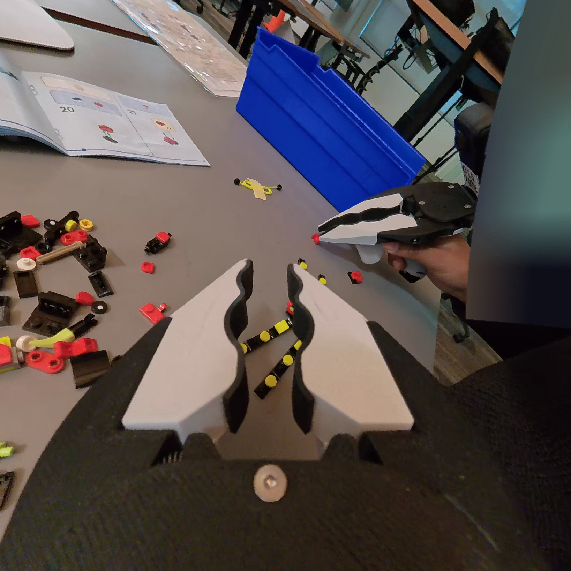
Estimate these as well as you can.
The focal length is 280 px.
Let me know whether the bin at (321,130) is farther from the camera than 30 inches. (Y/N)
N.

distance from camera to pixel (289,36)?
Roughly 101.2 inches.

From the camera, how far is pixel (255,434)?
Roughly 6.7 inches.

